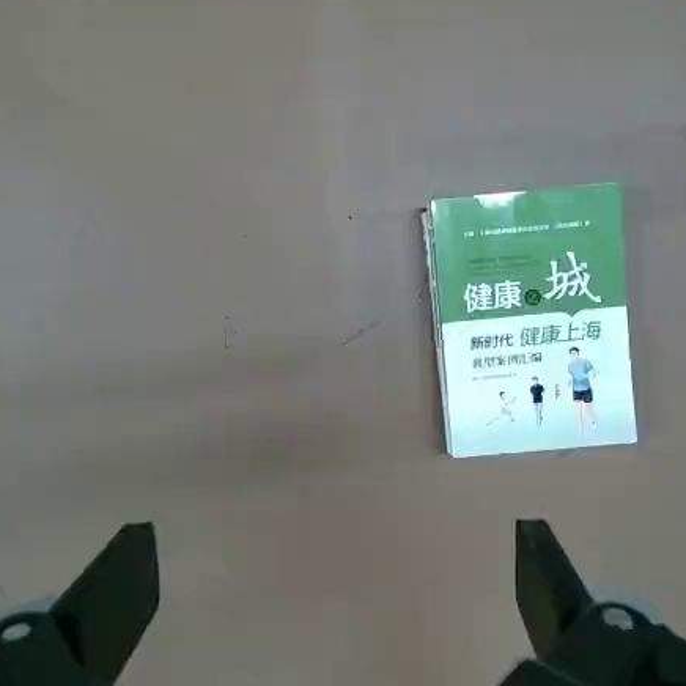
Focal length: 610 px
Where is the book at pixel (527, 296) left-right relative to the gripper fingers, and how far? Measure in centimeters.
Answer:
That's 14.6 cm right.
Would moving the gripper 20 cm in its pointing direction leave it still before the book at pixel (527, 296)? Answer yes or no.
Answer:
yes
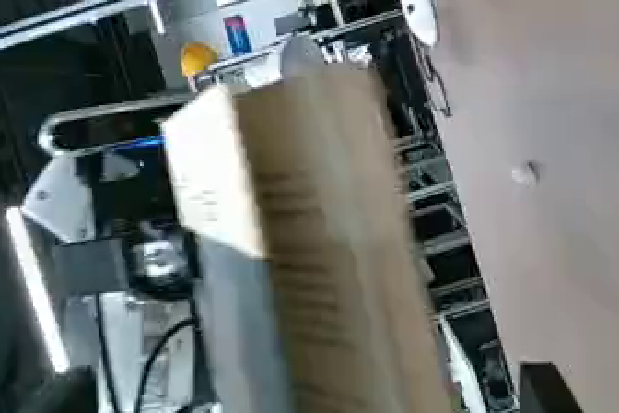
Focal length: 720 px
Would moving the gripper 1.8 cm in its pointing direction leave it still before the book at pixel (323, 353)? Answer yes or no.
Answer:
yes
